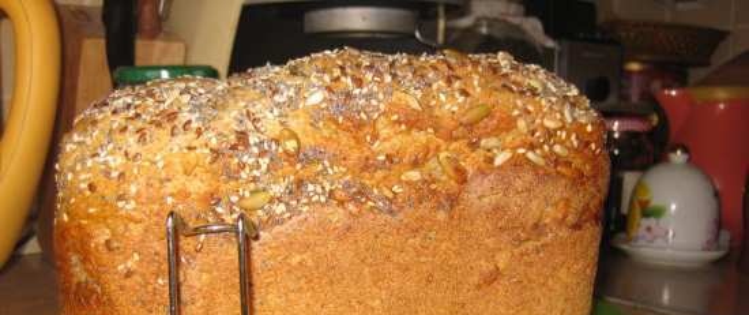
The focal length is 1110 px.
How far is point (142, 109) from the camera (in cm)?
78.7
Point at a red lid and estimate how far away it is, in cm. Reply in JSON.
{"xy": [628, 123], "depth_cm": 131.3}
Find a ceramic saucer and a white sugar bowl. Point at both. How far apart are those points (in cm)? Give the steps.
Ceramic saucer: pixel (674, 254), depth ≈ 122.1 cm
White sugar bowl: pixel (674, 207), depth ≈ 123.4 cm
Difference across the image ≈ 5.0 cm
Depth difference = 123.4 - 122.1 = 1.3 cm
Total distance = sqrt(difference across the image^2 + depth difference^2) = sqrt(5.0^2 + 1.3^2) = 5.2 cm
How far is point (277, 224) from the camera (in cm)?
77.8
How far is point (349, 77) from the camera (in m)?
0.795
